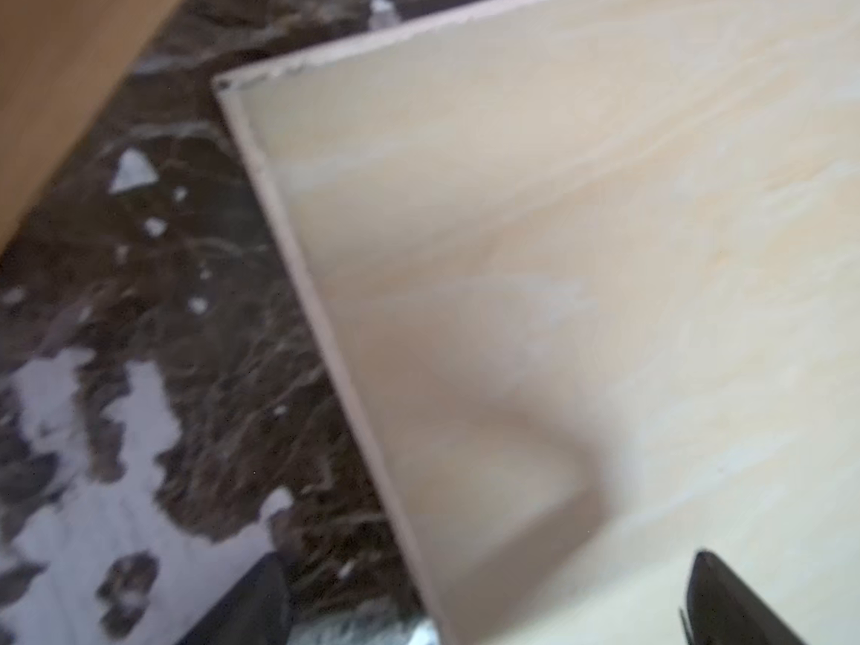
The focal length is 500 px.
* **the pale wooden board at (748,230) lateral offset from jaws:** 2.5 in right
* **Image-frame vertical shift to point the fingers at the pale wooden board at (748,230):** up
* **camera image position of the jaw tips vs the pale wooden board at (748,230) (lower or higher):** lower
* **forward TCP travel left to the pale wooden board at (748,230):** 2.0 in
